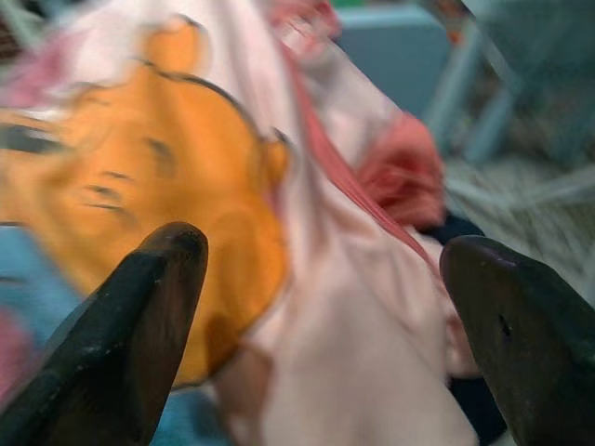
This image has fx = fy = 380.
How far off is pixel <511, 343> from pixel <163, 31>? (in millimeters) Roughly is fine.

Just about 201 millimetres.

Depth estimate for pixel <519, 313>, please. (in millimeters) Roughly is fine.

About 71 millimetres.

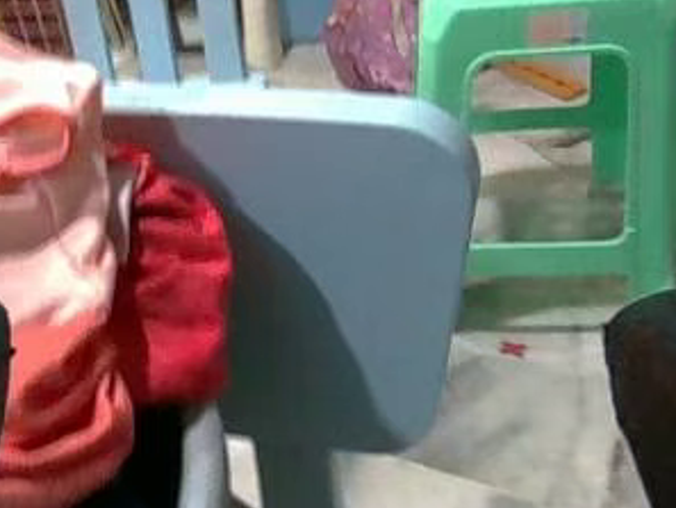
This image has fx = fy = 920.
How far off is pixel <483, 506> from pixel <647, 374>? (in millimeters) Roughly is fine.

Just about 955 millimetres.

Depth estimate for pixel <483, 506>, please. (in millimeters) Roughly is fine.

About 1008 millimetres.

